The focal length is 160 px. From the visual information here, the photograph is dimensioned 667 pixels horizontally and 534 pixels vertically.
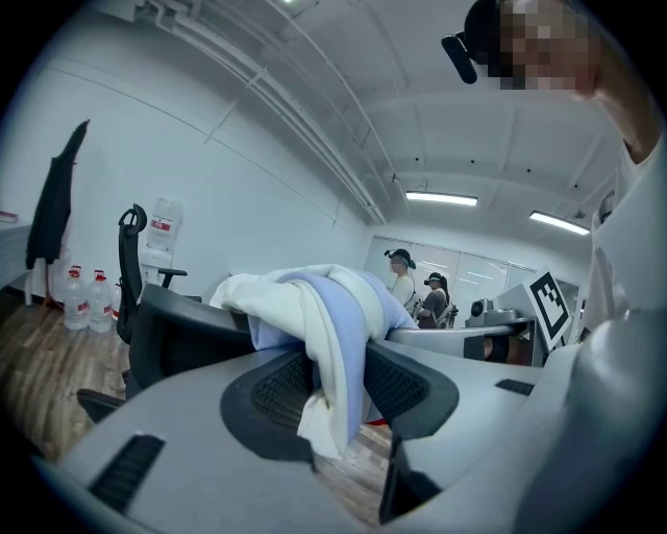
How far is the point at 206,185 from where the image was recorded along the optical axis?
125.6 centimetres

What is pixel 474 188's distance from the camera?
2.32 m

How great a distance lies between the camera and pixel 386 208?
12.688ft

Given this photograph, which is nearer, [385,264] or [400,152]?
[400,152]

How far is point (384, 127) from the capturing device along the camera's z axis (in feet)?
6.82

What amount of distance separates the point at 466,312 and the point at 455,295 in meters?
0.39

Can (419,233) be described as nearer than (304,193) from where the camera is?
No

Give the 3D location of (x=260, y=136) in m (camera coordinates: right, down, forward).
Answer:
(-0.928, -1.592, 1.516)

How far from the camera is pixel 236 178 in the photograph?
1483mm

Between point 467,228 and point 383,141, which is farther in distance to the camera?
point 467,228

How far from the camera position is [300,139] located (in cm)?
197.5

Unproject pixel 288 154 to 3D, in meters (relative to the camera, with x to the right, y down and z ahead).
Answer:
(-0.661, -1.547, 1.906)

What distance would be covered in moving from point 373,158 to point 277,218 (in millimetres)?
2339

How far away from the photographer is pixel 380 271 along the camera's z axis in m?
3.62

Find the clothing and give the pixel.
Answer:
(312, 304)

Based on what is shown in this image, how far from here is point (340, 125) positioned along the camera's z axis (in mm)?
2185

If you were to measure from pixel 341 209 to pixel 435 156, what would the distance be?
2073 mm

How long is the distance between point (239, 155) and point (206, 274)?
139.6 cm
